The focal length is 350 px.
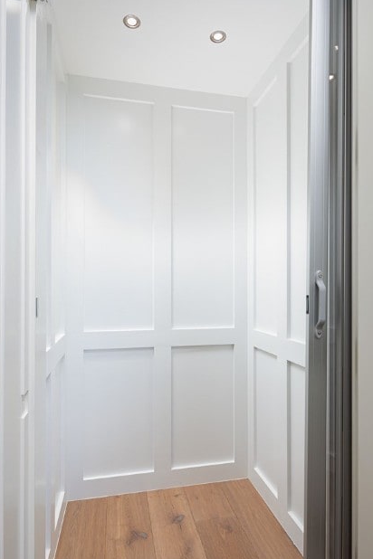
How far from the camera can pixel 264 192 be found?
6.39ft

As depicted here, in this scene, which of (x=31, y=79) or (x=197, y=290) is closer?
(x=31, y=79)

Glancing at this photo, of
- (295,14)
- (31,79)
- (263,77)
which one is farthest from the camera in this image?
(263,77)

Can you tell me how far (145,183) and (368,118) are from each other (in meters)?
1.36

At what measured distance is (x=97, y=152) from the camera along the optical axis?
78.9 inches

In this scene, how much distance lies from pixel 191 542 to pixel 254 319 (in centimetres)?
115

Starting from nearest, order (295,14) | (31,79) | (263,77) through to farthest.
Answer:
(31,79) < (295,14) < (263,77)

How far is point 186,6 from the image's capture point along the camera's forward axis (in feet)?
4.82

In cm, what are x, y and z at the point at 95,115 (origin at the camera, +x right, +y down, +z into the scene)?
(-51, -91, 200)

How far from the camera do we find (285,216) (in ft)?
5.55

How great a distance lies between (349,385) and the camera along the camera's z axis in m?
1.02

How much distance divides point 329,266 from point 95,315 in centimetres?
134

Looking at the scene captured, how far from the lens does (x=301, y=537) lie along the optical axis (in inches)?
58.9

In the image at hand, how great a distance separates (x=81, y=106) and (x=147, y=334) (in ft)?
4.32

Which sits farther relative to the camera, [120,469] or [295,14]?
[120,469]

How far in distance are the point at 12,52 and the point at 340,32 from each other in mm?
918

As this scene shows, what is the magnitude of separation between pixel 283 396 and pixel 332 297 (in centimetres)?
81

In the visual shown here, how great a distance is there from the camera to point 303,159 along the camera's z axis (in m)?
1.55

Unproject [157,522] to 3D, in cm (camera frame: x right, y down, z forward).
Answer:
(-14, 121, 173)

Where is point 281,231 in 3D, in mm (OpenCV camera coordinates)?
(475, -241, 1761)

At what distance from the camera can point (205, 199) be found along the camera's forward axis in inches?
83.9

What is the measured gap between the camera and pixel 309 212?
1.07 metres

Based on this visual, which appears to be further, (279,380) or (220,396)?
(220,396)
